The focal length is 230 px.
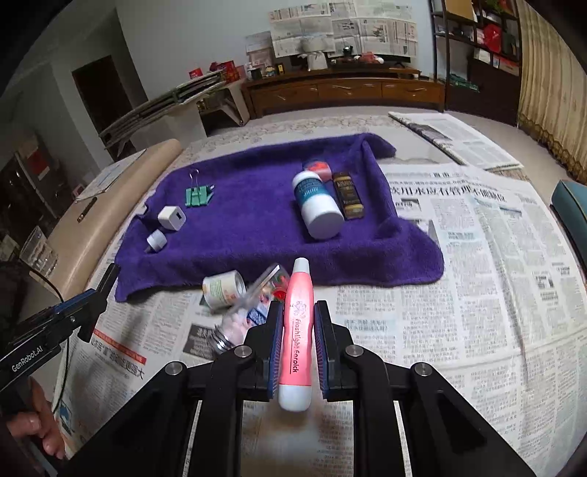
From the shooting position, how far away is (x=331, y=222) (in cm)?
20.2

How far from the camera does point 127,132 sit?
1047 mm

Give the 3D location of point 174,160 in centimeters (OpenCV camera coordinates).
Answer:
(-31.4, -23.0, 48.2)

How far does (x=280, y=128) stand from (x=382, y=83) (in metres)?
1.652

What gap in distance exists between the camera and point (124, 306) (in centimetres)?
21.5

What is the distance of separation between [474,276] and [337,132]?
0.345 metres

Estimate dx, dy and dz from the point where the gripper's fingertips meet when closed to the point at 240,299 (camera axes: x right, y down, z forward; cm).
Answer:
(-4.4, 0.0, 3.4)

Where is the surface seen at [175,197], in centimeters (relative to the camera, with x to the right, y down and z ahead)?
(-19.8, -8.7, 32.2)

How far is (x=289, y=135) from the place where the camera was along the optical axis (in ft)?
1.344

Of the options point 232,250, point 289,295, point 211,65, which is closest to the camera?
point 289,295

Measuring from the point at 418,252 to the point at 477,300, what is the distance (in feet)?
0.239

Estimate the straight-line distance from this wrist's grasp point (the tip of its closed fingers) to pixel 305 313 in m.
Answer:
0.021

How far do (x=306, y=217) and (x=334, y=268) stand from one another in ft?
0.191

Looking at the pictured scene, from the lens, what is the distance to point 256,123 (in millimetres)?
1751

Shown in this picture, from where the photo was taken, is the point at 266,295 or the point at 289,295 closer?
the point at 289,295

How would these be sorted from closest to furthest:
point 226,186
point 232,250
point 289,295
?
1. point 289,295
2. point 232,250
3. point 226,186

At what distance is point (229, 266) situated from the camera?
18.6 cm

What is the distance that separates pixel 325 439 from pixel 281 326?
9.7cm

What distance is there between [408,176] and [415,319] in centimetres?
19.5

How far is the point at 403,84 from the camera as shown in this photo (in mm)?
1366

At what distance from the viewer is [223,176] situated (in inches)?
13.07

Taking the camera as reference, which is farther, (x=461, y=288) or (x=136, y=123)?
(x=136, y=123)

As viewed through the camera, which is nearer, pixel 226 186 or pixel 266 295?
pixel 266 295

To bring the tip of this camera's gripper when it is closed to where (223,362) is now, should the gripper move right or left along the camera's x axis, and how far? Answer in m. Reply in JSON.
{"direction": "left", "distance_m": 0.026}

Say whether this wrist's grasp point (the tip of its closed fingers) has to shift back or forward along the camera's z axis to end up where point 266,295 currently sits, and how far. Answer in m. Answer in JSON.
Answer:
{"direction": "forward", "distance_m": 0.030}

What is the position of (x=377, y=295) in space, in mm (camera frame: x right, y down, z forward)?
(65, 37, 175)

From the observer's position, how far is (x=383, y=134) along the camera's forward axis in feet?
1.171
